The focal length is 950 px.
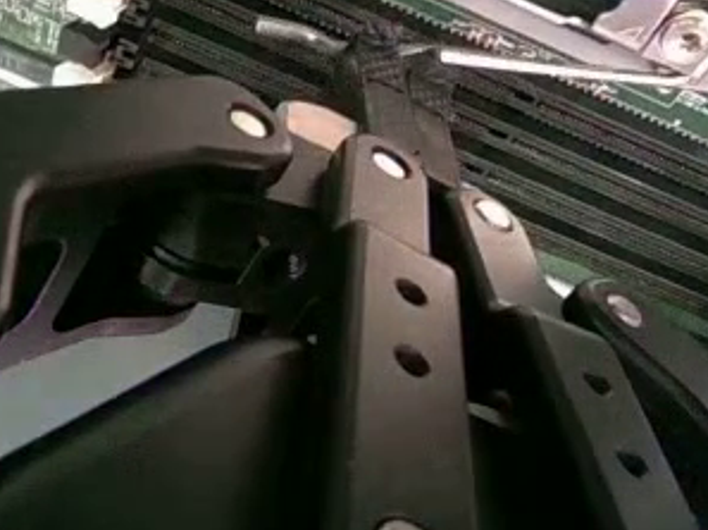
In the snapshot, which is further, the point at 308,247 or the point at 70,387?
the point at 70,387

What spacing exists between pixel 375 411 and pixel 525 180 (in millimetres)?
122

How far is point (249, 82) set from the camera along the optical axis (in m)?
0.182

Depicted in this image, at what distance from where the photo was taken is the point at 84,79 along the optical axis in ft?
0.569

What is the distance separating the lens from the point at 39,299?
9.5cm

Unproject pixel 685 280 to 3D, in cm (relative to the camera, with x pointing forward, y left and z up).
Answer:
(20.0, -6.8, -0.3)

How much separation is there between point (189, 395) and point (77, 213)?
0.024 metres

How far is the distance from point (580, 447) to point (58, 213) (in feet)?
0.171

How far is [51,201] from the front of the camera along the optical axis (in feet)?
0.285

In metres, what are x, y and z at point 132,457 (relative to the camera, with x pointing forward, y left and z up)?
(0.070, 0.016, -0.014)

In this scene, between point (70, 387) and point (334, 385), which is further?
point (70, 387)

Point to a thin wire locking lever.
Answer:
[489, 60]

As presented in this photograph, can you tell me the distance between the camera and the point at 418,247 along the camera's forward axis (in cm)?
10.7

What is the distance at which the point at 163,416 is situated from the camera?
7.5 centimetres

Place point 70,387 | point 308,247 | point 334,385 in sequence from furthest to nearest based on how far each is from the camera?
1. point 70,387
2. point 308,247
3. point 334,385

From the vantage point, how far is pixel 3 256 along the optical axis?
2.96 inches

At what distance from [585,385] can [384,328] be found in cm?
2.2

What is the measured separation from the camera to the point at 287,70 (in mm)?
178
